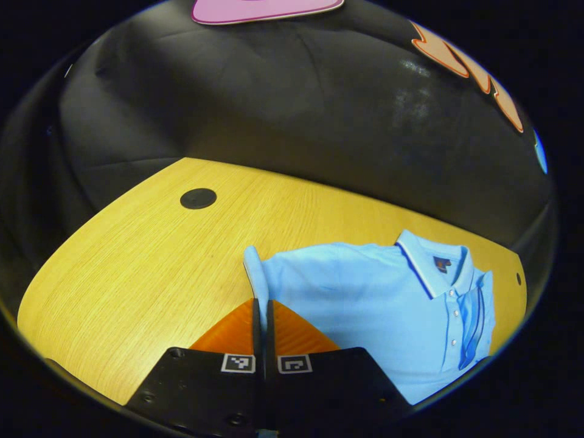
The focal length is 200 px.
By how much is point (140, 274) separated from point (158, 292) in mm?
30

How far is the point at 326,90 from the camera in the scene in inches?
8.06

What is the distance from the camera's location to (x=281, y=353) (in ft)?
0.238

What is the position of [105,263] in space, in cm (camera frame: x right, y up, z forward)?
(-19.0, -5.2, 12.6)

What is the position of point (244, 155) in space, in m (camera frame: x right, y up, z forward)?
(-0.080, 0.126, 0.313)

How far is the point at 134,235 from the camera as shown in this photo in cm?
16.6

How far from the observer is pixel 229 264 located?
166mm

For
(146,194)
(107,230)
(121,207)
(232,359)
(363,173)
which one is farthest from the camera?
(363,173)

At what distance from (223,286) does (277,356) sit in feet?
0.306

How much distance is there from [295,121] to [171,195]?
0.709 feet

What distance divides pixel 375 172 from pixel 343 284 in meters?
0.208

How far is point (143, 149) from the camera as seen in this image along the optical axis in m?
0.294

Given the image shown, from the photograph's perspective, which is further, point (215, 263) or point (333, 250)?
point (333, 250)

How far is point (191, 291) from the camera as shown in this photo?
0.135 m

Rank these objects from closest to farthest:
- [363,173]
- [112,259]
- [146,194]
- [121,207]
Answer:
[112,259]
[121,207]
[146,194]
[363,173]

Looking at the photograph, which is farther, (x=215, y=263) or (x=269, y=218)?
(x=269, y=218)

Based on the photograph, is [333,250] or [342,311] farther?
[333,250]

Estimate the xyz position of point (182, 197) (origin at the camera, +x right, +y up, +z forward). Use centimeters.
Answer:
(-14.8, 3.4, 23.4)

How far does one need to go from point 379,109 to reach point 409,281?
0.251 meters

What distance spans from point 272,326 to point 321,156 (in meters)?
0.269

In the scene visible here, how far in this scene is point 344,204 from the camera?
0.284 metres

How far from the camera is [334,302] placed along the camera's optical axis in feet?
0.519

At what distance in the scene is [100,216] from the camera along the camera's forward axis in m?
0.171
